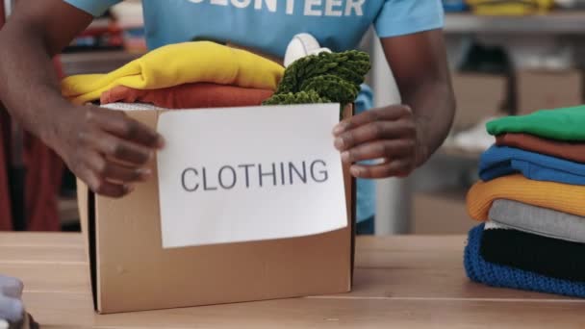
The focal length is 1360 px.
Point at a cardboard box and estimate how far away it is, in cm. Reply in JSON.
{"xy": [207, 265], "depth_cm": 223.8}
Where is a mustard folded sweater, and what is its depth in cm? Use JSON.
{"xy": [180, 70], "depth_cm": 221.3}
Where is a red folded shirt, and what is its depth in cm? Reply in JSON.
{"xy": [189, 96], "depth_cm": 226.2}
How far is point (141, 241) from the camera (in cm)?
218.7
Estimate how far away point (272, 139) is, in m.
2.159
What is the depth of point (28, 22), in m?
2.565
